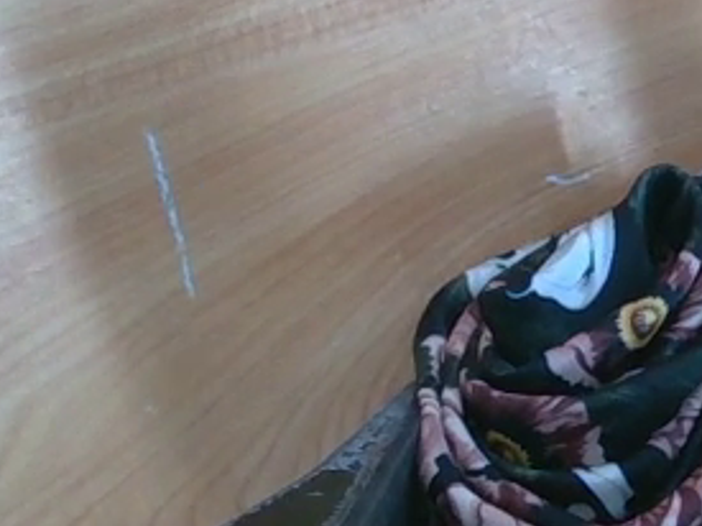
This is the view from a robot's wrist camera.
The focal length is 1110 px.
[INFO] the spot at x=325, y=333 depth value (centimeters): 16.3
[INFO] the spot at x=585, y=460 → the spot at x=481, y=514 length (centimeters): 1.4
[INFO] Distance (the spot at x=501, y=499, the spot at x=42, y=75) (centimeters): 7.9
